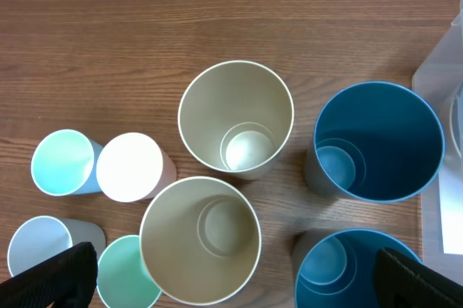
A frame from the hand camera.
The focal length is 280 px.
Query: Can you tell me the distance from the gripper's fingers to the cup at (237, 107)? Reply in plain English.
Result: The separation between the fingertips and the cup at (237, 107) measures 234 millimeters.
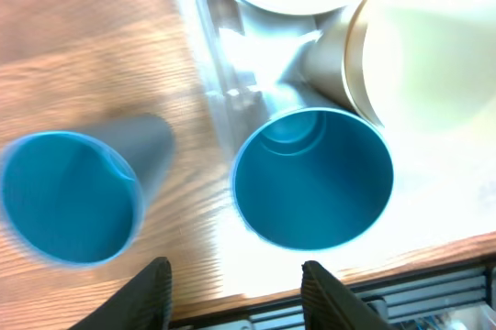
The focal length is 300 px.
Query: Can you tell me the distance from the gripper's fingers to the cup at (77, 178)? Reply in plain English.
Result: The separation between the fingertips and the cup at (77, 178) measures 218 millimeters.
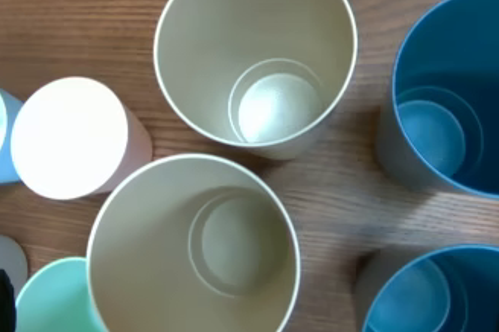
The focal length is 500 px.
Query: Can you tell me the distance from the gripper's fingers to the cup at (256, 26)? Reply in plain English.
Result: The separation between the fingertips and the cup at (256, 26) measures 229 millimeters.
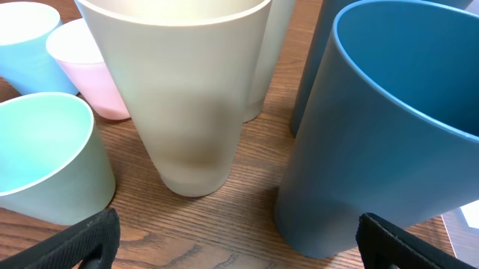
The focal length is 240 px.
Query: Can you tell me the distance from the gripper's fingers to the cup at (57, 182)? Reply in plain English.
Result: The separation between the fingertips and the cup at (57, 182) measures 112 millimeters.
